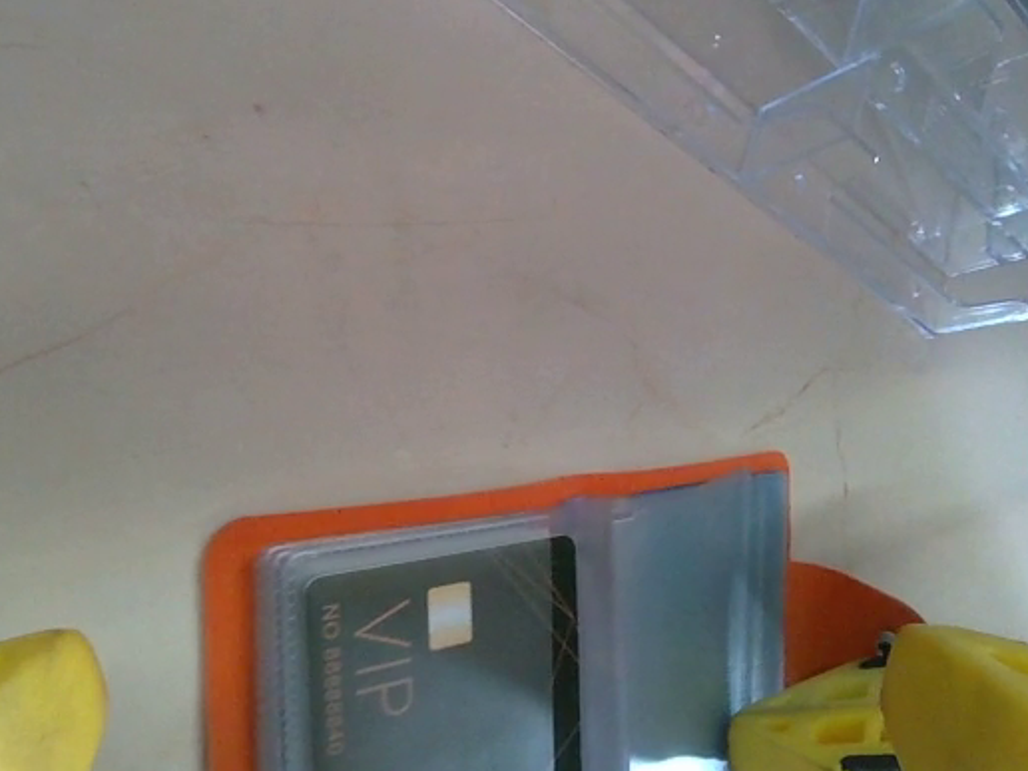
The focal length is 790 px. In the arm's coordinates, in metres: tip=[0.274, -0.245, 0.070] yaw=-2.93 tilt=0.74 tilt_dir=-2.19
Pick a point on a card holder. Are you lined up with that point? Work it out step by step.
Card holder: pixel (499, 678)
Spot straight below the gripper: (338, 591)
Gap right in the image ≈ 0.032 m
Gap up in the image ≈ -0.021 m
Image right, in the arm's axes = (cos(yaw), sin(yaw)) = (cos(-2.93), sin(-2.93)) = (-0.978, -0.210)
Image up, in the arm's axes = (-sin(yaw), cos(yaw)) = (0.210, -0.978)
Move = gap right · image right + gap up · image up = 0.032 · (-0.978, -0.210) + (-0.021) · (0.210, -0.978) = (-0.036, 0.014) m
Goal = tip + move = (0.274, -0.245) + (-0.036, 0.014) = (0.238, -0.231) m
Distance to move = √((-0.036)² + 0.014²) = 0.039 m
Lined up (within 0.02 m)? 0.039 ≥ 0.02, so no
